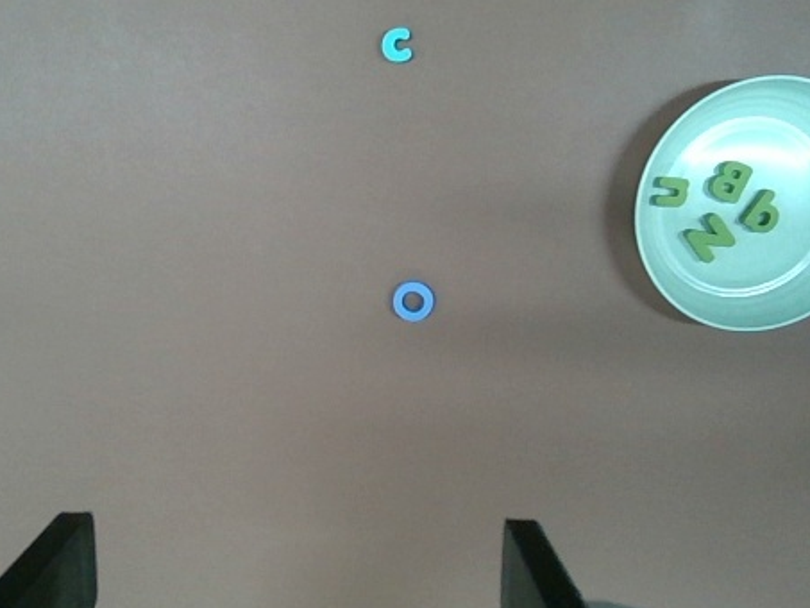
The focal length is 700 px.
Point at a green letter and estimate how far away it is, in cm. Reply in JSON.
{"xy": [717, 236], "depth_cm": 55.3}
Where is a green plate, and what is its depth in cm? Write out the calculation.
Position in the image: (764, 185)
Edge pixels: (763, 77), (763, 328)
Span in the image = 328 - 77 = 251 px
Real span ≈ 19.6 cm
Distance = focal length · real span / span in the image = 700 · 19.6 / 251 = 54.7 cm
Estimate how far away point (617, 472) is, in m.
0.609
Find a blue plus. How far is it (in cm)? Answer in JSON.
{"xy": [399, 54], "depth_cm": 53.1}
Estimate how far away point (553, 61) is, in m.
0.537
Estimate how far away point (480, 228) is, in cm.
56.5
